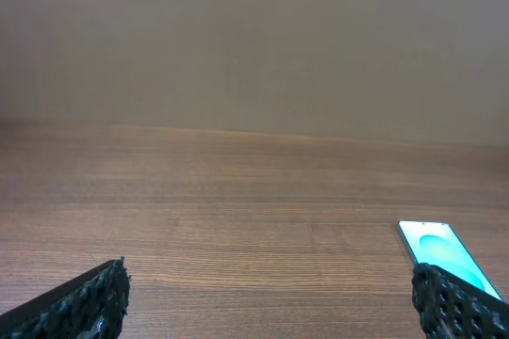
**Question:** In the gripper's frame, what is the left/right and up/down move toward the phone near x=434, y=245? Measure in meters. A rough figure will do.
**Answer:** right 0.19 meters; down 0.17 meters

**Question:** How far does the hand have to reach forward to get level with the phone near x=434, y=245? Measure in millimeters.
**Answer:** approx. 218 millimeters

